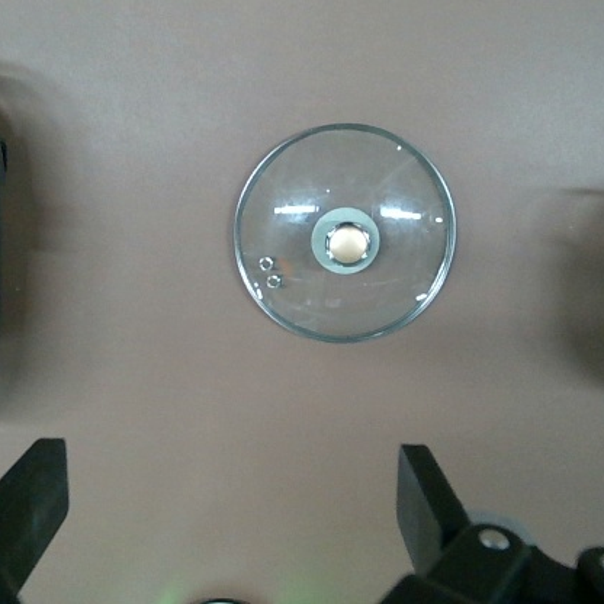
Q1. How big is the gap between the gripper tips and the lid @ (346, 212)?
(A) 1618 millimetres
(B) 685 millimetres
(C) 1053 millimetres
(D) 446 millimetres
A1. D

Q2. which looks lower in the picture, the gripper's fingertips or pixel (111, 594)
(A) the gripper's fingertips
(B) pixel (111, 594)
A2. B

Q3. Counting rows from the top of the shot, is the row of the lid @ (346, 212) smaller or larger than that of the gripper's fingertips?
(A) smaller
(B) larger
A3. A

